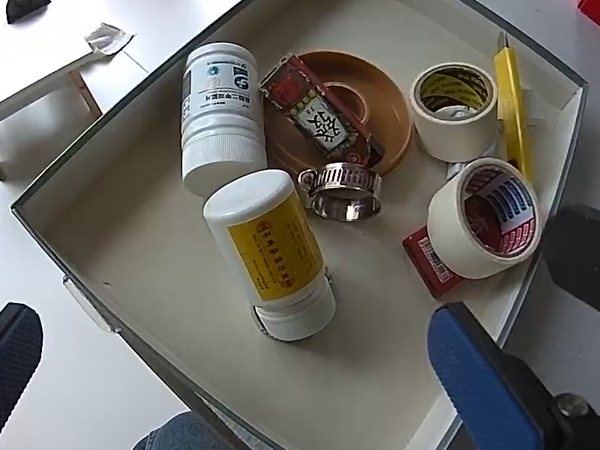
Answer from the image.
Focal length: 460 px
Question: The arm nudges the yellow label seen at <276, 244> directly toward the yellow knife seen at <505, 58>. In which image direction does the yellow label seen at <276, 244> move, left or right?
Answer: right

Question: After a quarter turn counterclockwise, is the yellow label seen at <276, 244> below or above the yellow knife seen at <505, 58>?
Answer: below

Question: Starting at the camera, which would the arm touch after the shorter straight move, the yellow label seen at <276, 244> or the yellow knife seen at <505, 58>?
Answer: the yellow label

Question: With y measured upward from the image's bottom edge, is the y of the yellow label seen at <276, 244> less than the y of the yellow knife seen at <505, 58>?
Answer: yes

